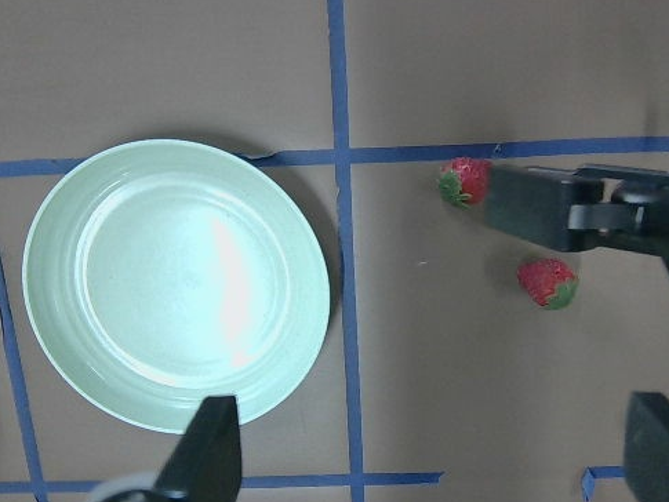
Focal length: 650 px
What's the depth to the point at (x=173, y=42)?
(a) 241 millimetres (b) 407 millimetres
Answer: (b) 407 millimetres
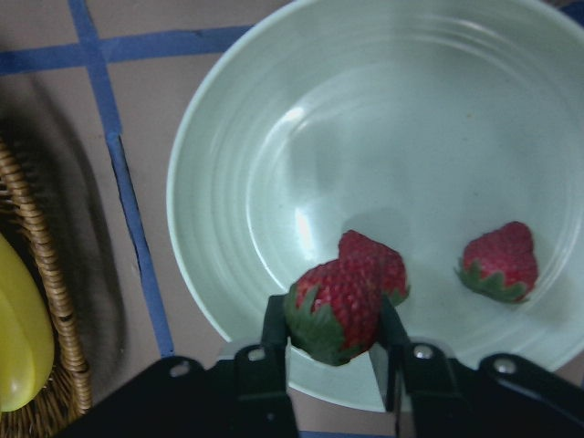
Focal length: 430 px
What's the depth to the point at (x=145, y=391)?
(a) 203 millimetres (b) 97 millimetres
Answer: (b) 97 millimetres
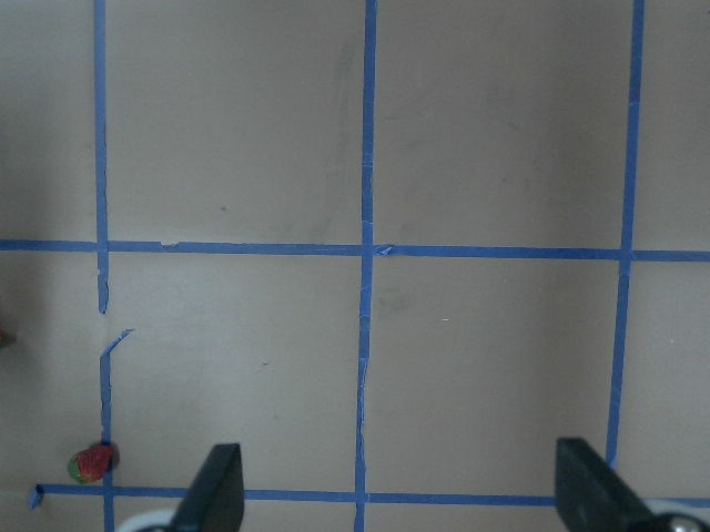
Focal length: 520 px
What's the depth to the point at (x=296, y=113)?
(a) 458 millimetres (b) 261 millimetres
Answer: (a) 458 millimetres
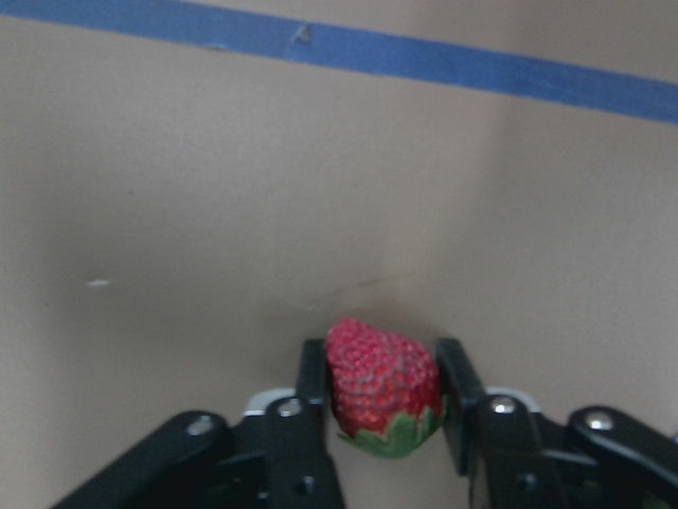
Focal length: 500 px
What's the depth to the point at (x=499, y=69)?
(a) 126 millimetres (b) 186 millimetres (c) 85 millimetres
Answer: (a) 126 millimetres
